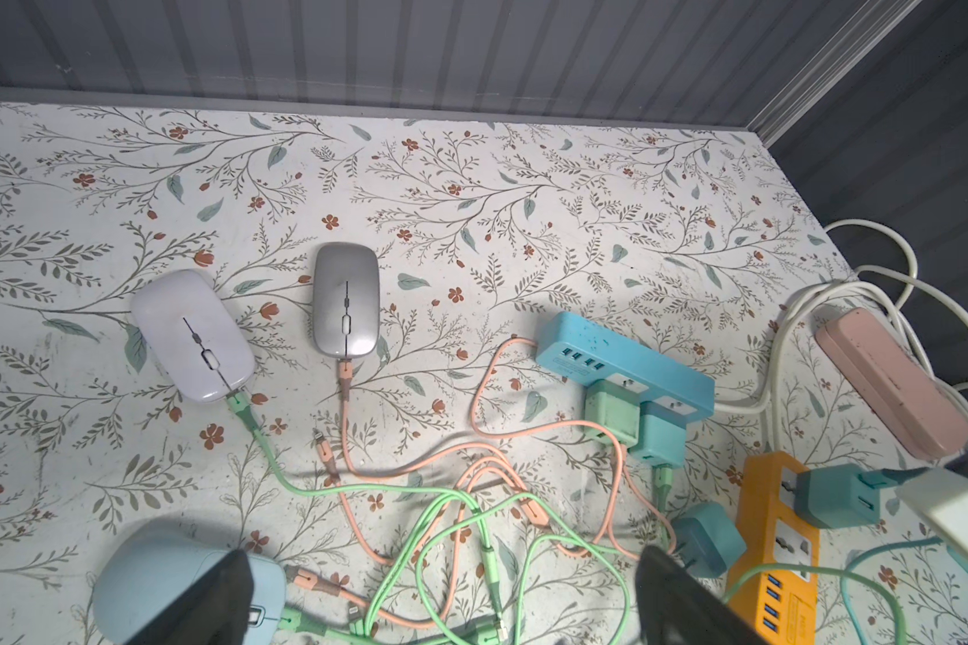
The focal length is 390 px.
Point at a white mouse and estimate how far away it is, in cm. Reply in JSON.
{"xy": [193, 345], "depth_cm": 28.7}
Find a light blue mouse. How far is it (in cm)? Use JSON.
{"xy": [151, 576], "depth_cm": 21.9}
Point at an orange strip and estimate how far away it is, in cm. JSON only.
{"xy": [775, 540], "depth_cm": 32.1}
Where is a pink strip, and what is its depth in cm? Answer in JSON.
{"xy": [895, 378], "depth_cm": 43.4}
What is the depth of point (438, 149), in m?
0.464
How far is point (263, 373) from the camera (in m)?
0.313
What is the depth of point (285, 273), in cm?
35.4
